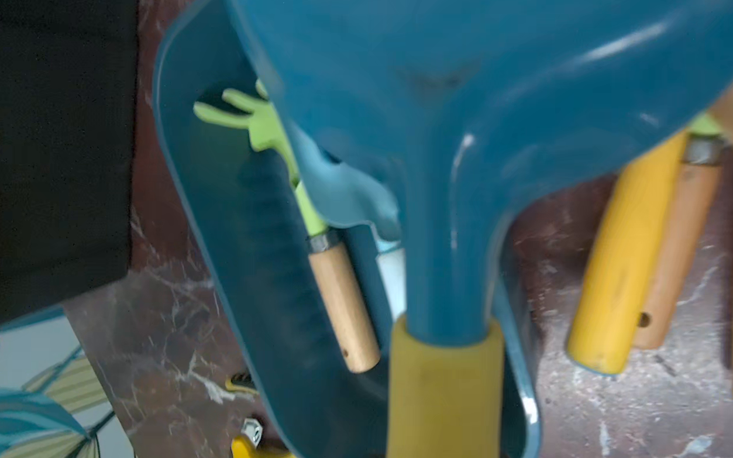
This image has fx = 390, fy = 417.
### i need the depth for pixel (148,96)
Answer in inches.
13.6 inches

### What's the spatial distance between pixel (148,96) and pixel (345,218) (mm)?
238 millimetres

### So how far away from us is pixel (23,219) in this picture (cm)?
32.7 centimetres

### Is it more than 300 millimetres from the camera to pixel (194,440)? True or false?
True

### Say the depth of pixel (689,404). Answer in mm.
170 millimetres

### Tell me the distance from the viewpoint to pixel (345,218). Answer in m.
0.190 metres

